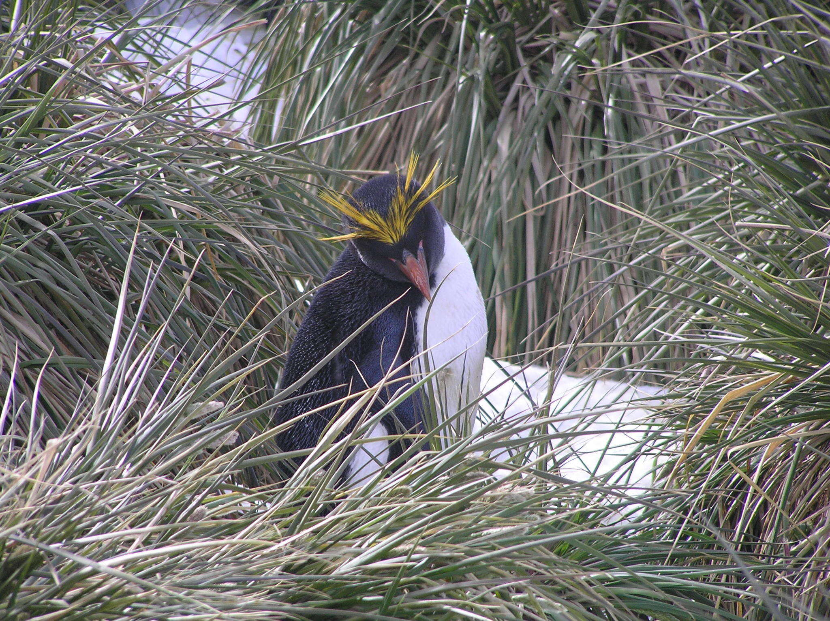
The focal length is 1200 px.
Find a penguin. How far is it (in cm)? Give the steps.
Location: (401, 332)
Edge pixels: (356, 484), (416, 158)
Span in pixels = √((416 − 356)² + (484 − 158)²) = 331 px
True span ≈ 47.0 cm
Distance from the camera = focal length × true span ÷ span in pixels = 1200 × 47.0 ÷ 331 = 170.4 cm
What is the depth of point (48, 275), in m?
1.546
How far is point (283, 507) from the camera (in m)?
1.249
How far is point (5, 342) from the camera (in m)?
1.480
